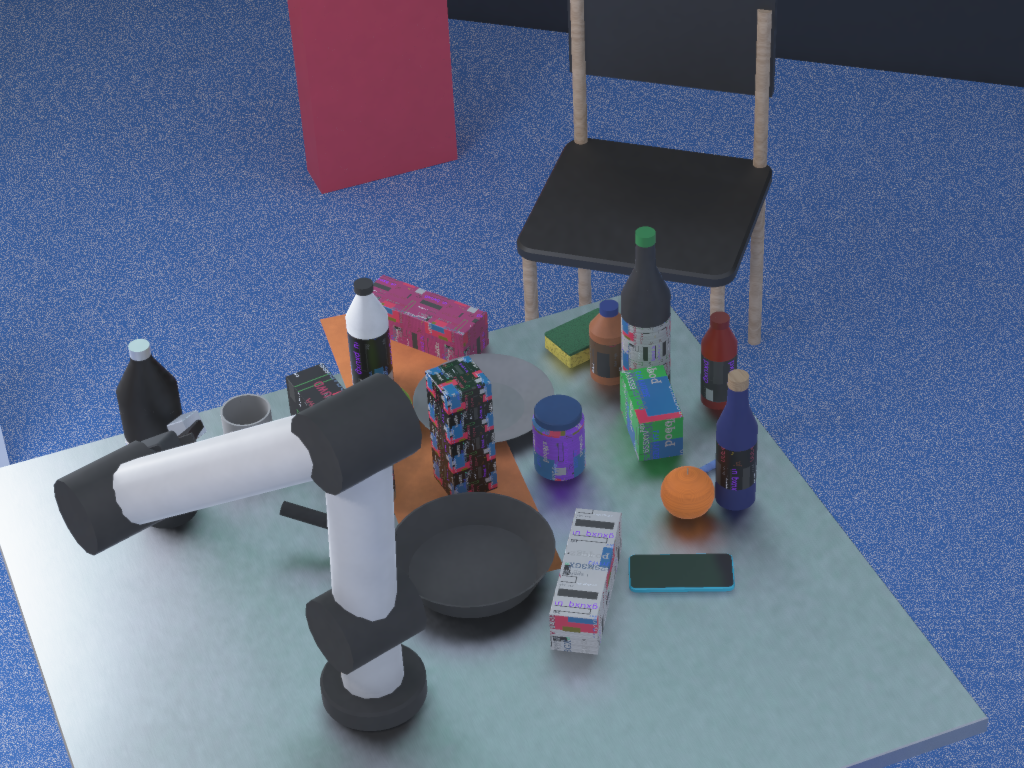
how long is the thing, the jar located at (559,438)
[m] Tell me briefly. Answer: Best guess, 0.13 m.
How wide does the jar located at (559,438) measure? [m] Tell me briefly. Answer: 0.08 m or so.
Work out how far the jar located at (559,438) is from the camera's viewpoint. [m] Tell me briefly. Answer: About 3.36 m.
